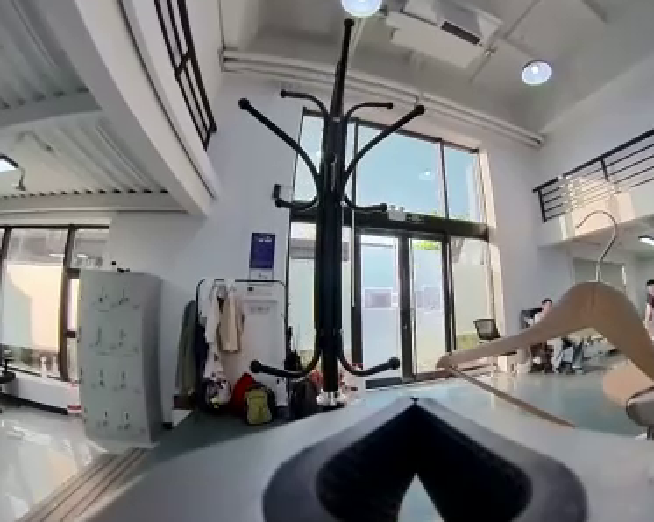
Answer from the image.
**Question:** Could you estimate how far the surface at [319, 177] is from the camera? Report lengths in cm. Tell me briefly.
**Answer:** Maybe 53 centimeters.

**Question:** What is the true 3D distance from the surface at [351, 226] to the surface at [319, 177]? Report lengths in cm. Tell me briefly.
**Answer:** It comes to 336 centimeters.

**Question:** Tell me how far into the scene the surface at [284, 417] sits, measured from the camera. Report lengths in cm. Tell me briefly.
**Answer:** Maybe 266 centimeters.

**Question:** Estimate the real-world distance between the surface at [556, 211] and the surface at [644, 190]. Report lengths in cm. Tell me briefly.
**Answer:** Roughly 168 centimeters in a straight line.

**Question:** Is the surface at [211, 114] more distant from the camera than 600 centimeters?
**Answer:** no

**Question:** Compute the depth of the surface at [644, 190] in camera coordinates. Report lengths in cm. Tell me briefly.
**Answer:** It's roughly 189 centimeters from the lens.

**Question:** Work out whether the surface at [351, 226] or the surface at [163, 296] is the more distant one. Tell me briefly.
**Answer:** The surface at [351, 226].

